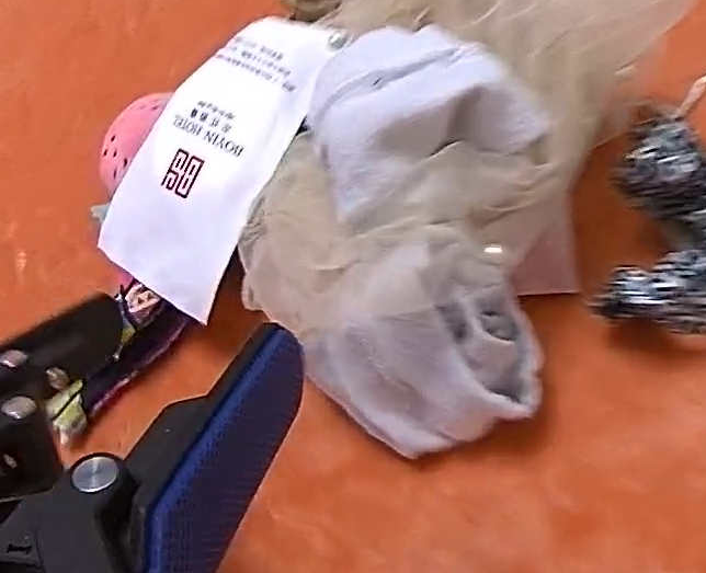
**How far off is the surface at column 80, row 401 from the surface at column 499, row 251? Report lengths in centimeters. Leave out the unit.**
16.4

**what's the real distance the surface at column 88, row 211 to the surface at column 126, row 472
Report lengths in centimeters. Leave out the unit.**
23.3

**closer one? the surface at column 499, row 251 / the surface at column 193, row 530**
surface at column 193, row 530

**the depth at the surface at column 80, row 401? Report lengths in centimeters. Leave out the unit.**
23.8

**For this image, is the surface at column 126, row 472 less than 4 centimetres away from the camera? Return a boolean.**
False

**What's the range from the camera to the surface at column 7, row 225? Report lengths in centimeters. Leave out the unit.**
30.9

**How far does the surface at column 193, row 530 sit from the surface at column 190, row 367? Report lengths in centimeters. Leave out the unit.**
15.7

